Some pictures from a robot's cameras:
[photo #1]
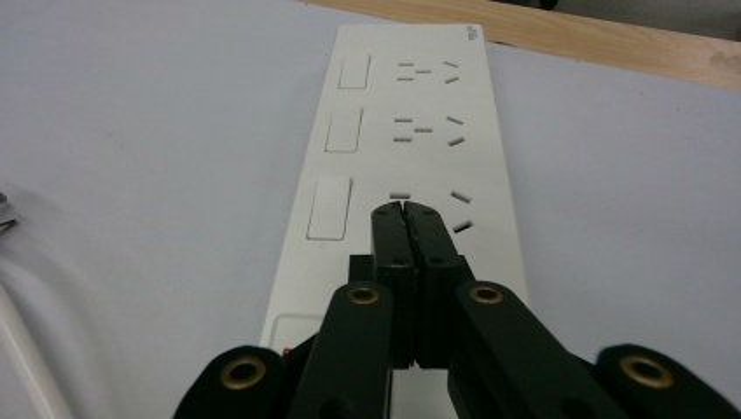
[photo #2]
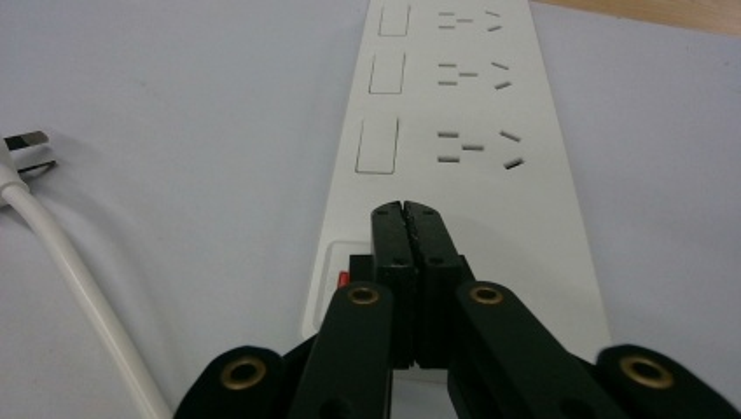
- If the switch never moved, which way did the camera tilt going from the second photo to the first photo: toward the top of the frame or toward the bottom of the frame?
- toward the top of the frame
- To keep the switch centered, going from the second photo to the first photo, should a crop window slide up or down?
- down
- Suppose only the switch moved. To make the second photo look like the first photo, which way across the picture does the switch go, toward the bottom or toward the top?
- toward the bottom
